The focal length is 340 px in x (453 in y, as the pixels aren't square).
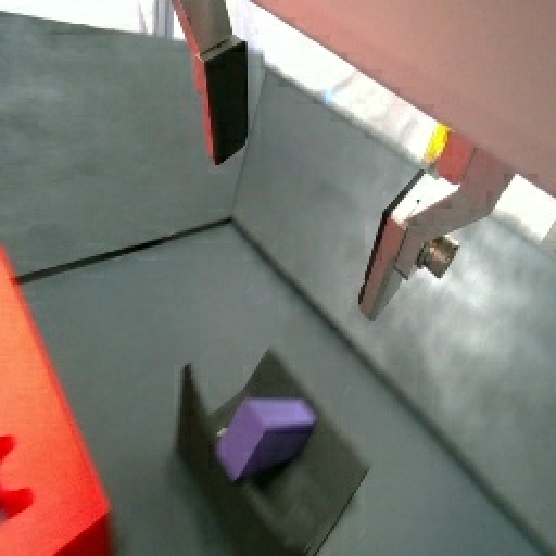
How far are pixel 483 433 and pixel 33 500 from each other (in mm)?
385

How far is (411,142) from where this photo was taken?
0.55 meters

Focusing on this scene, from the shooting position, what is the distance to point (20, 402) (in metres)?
0.22

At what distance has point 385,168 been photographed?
0.47m

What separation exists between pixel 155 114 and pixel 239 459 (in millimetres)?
372

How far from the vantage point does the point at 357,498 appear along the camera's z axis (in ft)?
0.97

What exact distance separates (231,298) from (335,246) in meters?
0.15

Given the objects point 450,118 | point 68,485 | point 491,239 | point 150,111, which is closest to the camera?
point 450,118

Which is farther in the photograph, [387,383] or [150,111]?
[150,111]

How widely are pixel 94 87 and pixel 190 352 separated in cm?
26.7

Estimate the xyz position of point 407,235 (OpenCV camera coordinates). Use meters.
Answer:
(0.041, -0.010, 0.102)

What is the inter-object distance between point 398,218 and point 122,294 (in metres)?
0.34

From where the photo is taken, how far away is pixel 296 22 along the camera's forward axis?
0.07m

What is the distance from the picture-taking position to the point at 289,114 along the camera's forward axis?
547 mm

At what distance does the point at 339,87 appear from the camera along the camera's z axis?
1.896 feet

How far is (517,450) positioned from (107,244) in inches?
18.55

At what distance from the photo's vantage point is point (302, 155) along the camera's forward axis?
1.690 ft

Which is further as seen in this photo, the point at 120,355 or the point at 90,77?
the point at 90,77

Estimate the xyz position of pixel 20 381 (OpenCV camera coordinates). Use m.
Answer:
(-0.171, 0.051, 0.229)

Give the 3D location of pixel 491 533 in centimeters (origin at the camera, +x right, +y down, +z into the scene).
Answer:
(20.2, 17.4, 30.9)

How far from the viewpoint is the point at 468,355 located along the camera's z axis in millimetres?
370

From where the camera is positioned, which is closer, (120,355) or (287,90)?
(120,355)

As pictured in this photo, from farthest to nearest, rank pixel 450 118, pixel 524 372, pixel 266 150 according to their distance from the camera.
1. pixel 266 150
2. pixel 524 372
3. pixel 450 118
